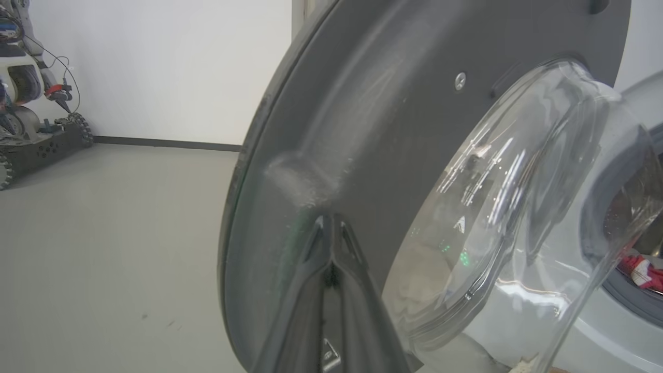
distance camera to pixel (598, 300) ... 407 mm.
